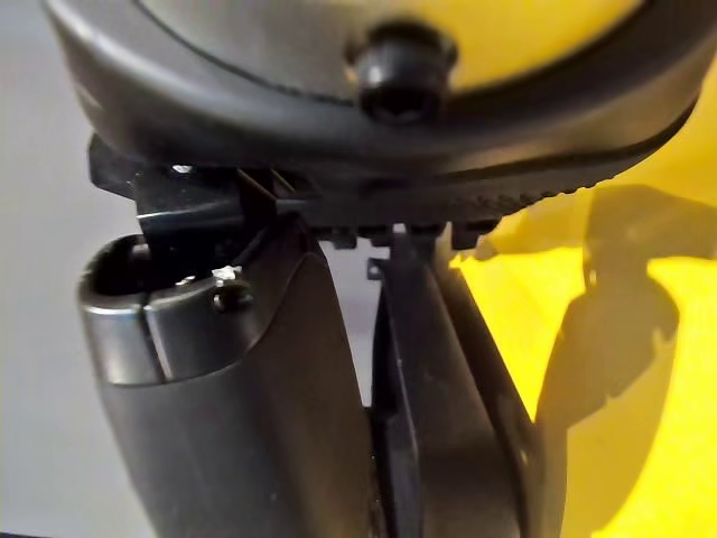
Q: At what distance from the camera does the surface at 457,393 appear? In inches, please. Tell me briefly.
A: The surface at 457,393 sits about 3.1 in away.
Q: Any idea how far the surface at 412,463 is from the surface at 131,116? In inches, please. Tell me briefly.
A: Somewhere around 3.3 in.
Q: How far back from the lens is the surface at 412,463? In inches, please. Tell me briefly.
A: About 2.8 in from the camera.
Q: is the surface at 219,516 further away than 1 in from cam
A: Yes
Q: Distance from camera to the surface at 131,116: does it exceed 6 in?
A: No
